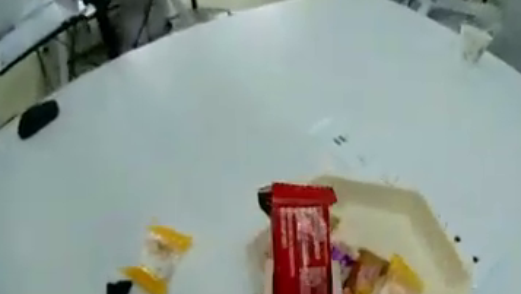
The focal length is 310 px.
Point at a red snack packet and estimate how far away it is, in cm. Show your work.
Location: (299, 206)
Edges: (273, 280), (330, 280)
Size in the image = 330 − 273 = 57 px
Actual size ≈ 2.4 cm
Distance from the camera = focal length × actual size / size in the image = 310 × 2.4 / 57 = 13.1 cm
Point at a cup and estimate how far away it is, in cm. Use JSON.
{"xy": [475, 40], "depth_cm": 54.7}
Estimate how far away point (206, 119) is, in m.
0.42
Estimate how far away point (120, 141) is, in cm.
39.3
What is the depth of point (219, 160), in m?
0.38
